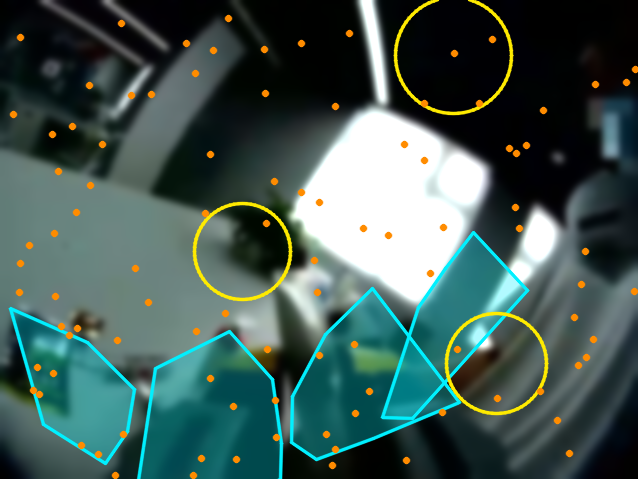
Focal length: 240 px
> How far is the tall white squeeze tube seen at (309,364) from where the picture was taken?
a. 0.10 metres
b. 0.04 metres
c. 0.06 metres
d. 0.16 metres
a.
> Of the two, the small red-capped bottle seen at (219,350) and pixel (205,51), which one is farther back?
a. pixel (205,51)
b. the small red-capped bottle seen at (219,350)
a.
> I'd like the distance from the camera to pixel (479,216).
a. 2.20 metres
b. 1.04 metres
a.
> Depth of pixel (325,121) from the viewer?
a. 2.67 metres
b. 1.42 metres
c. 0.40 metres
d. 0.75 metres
a.
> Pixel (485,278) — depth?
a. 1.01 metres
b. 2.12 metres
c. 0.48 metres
b.
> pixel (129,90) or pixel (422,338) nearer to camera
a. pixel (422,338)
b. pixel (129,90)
a.
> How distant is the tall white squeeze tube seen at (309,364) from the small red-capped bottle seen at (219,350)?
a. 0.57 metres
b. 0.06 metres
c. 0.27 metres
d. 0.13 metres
c.
